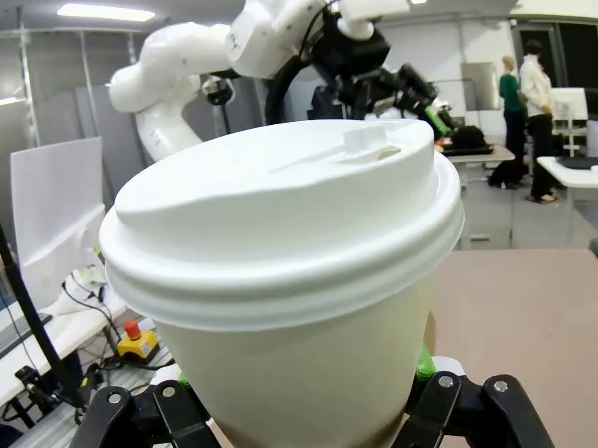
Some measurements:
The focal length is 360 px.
- Compare the depth of the point at 41,10 and the point at 160,415. Which is farther?
- The point at 41,10.
- The point at 63,419 is how far from the camera? Round it. Write numbers in words.
- Sixty centimetres.
- Estimate how far from the lens the point at 0,313 is. Round it. Write numbers in words.
- Eighty-nine centimetres.
- the camera and the point at 523,174 less than 970 centimetres apart?
- Yes.
